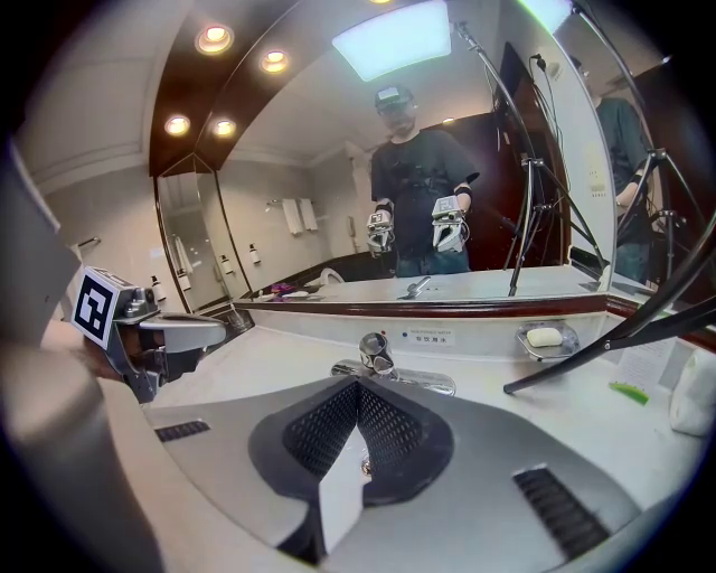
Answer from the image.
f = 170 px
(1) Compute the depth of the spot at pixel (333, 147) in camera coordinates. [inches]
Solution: 63.4 in.
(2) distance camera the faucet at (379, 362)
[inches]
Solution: 10.5 in.
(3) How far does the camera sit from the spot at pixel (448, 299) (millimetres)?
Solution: 301 mm.
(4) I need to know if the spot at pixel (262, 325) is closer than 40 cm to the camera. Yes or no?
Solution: No.
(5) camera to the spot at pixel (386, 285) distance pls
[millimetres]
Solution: 905 mm.
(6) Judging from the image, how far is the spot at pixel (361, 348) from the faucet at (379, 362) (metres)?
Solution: 0.039 m.
